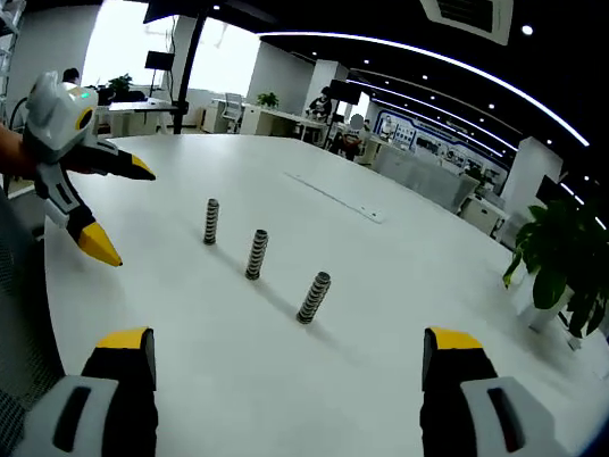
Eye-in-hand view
What's the camera depth reading for pixel (245,66)?
[A] 1.74 m
[B] 2.71 m
[C] 4.22 m
[D] 6.59 m
C

Pixel (261,132) or pixel (440,123): which one is farther away from the camera?
[A] pixel (261,132)
[B] pixel (440,123)
B

Depth to pixel (268,36), please.
[A] 0.85 m
[B] 1.88 m
[C] 4.12 m
[D] 9.05 m
C

Which is nearer to us in this shot, pixel (233,90) or pixel (355,74)?
[A] pixel (233,90)
[B] pixel (355,74)
A

What's the camera's distance to pixel (211,113)?
[A] 1.13 m
[B] 2.13 m
[C] 4.00 m
C

Judging from the image, how far is pixel (440,123) from pixel (261,132)?
[A] 8.75 m
[B] 4.41 m
[C] 17.38 m
B

